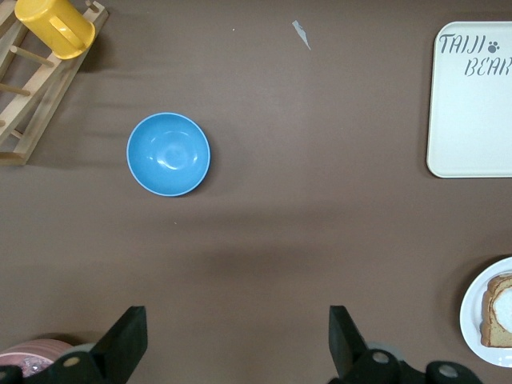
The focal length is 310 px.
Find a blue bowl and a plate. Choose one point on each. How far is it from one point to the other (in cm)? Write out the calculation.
Blue bowl: pixel (168, 148), depth ≈ 54.0 cm
Plate: pixel (498, 356), depth ≈ 59.0 cm
Offset in the image plane ≈ 73.0 cm
Depth offset = 59.0 − 54.0 = 5.0 cm
Straight-line distance = √(offset in the image plane² + depth offset²) = √(73.0² + 5.0²) = 73.2 cm
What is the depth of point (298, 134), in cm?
55.3
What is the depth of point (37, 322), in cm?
59.4
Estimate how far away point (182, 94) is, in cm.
54.1
